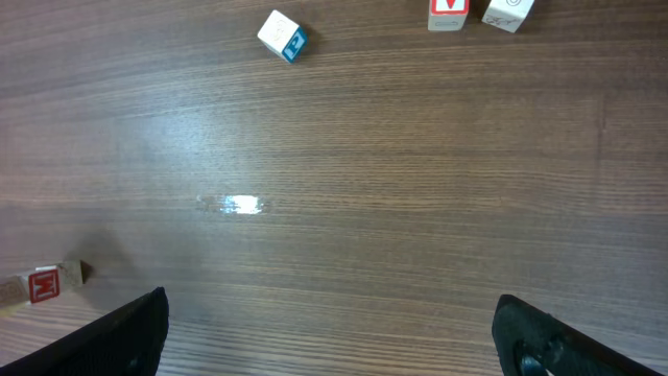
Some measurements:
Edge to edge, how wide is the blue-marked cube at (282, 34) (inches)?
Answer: My estimate is 1.6 in.
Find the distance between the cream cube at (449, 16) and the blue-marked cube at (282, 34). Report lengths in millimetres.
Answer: 148 mm or so.
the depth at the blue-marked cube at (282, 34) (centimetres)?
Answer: It's roughly 31.3 cm from the lens.
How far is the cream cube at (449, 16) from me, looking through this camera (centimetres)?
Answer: The camera is 28.8 cm from the cream cube at (449, 16).
